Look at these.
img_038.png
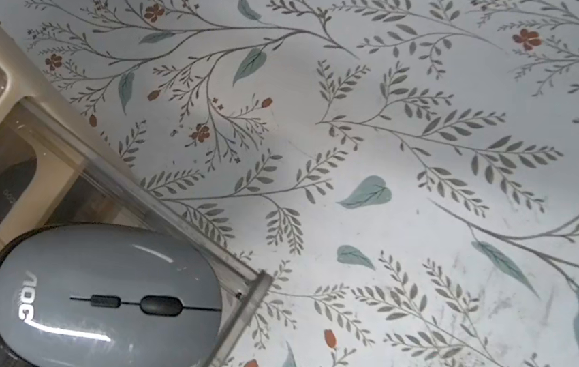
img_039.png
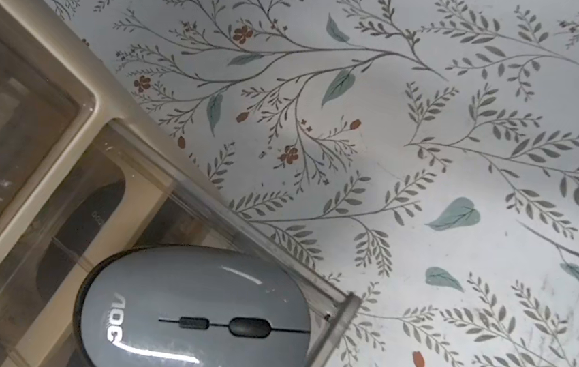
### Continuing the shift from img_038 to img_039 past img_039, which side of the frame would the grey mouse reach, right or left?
right

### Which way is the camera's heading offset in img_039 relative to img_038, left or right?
left

